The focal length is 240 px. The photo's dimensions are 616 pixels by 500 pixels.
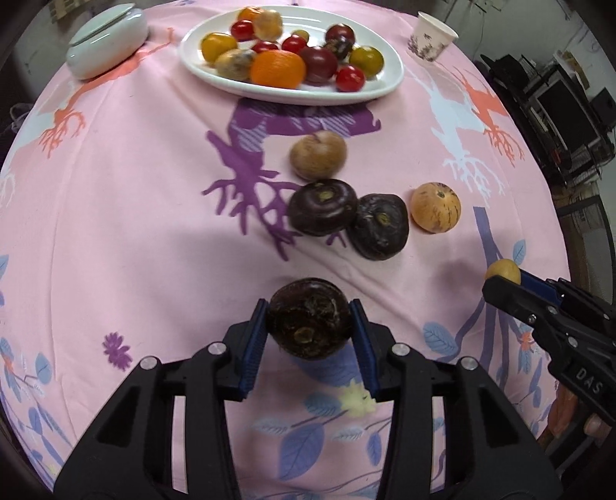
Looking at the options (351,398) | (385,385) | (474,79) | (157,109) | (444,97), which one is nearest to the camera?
(385,385)

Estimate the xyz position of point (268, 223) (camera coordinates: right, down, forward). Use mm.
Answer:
(-26, -14, 152)

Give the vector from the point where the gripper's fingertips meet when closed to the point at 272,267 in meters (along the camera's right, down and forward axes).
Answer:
(-0.022, -0.020, 0.021)

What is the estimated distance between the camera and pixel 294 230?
0.508 ft

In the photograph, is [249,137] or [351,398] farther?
[249,137]

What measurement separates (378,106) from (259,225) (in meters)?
0.18

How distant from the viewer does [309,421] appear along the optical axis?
0.415 ft

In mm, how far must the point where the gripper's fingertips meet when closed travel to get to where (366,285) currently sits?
50

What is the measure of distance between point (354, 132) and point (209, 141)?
4.89 inches

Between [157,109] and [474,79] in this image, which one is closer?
[157,109]

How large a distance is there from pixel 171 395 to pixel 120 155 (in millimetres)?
193

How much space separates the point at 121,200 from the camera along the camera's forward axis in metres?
0.14

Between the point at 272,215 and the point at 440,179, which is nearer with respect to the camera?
the point at 272,215

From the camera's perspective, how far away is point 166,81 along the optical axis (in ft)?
0.55

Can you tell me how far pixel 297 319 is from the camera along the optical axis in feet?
0.34

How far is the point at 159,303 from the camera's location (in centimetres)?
13.0

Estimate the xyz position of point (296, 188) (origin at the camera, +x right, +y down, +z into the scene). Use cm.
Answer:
(-0.8, -4.1, 16.9)

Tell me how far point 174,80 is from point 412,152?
25.8cm

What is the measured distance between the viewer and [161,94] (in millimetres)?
162

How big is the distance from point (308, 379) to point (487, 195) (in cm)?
26.3

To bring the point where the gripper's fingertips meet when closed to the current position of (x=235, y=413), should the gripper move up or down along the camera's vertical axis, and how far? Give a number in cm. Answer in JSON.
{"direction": "down", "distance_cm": 7.5}

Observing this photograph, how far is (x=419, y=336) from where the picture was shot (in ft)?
0.51

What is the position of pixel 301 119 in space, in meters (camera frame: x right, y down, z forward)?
(-0.005, -0.110, 0.187)

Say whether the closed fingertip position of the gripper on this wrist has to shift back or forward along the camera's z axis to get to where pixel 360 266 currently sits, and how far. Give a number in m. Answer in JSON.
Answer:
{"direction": "forward", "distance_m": 0.031}

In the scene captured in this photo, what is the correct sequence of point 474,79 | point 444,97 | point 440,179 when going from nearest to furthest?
point 440,179 < point 444,97 < point 474,79

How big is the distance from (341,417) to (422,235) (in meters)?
0.15

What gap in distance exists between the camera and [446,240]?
0.605 feet
